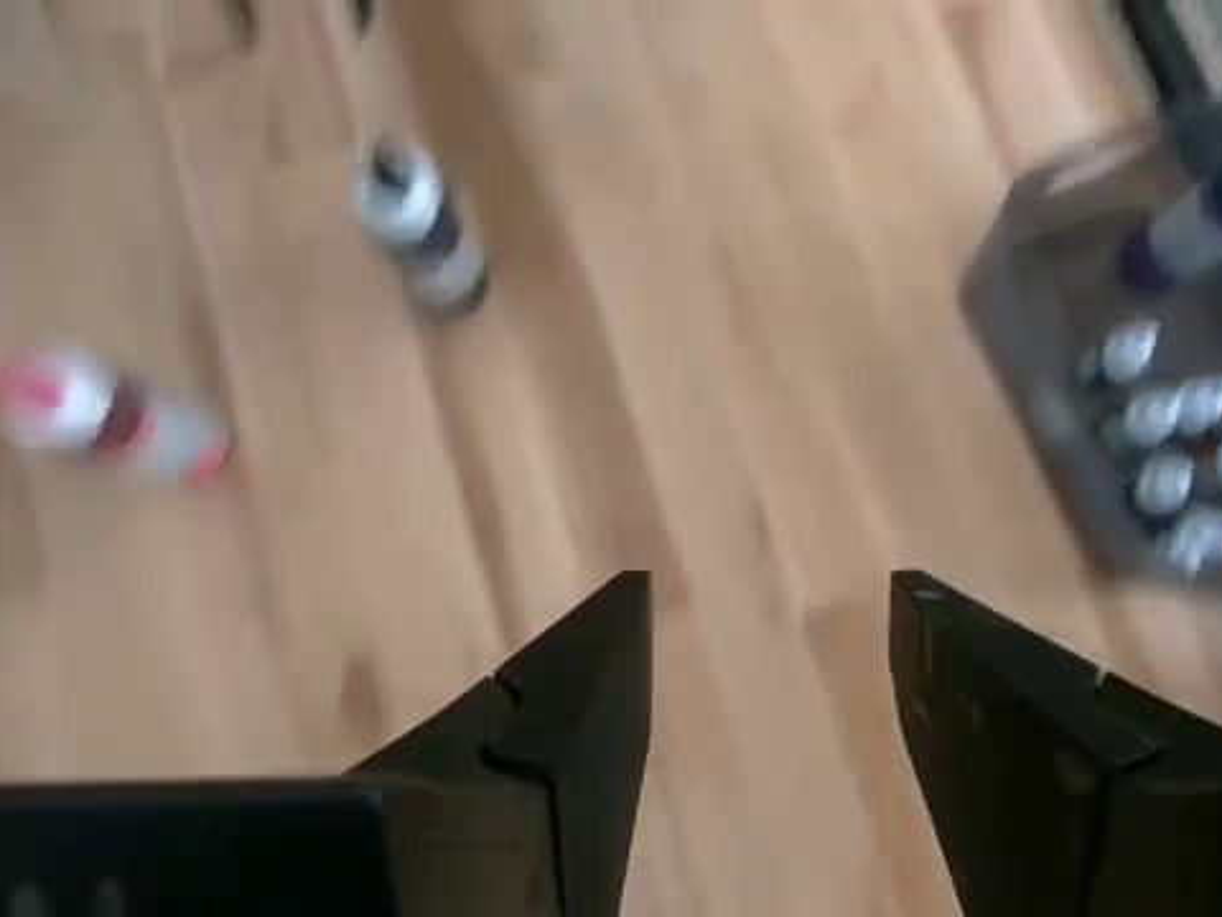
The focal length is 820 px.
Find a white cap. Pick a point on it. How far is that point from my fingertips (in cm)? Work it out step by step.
Where the fingertips would meet: at (779, 602), depth ≈ 10.9 cm
White cap: at (44, 393), depth ≈ 27.9 cm
Ahead = object depth - fingertip depth = 27.9 - 10.9 = 17.0 cm
Right of the fingertips ≈ -23.6 cm
Down from the fingertips ≈ -4.2 cm
Straight-line distance = √(ahead² + right² + down²) = √(17.0² + (-23.6)² + (-4.2)²) = 29.4 cm
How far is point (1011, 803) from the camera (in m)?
0.072
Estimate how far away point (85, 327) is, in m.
0.384
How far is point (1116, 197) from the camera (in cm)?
42.5
